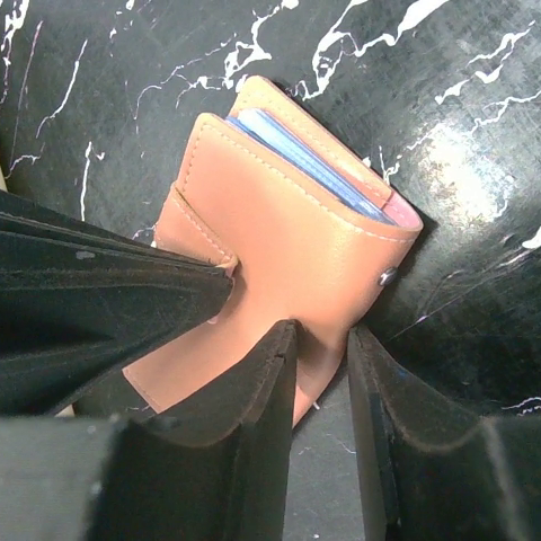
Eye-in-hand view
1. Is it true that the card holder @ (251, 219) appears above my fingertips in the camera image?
yes
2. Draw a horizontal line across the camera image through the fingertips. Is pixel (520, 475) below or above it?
below
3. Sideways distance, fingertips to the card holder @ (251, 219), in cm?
2.0 centimetres to the left
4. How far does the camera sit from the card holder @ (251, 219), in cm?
14.4 centimetres
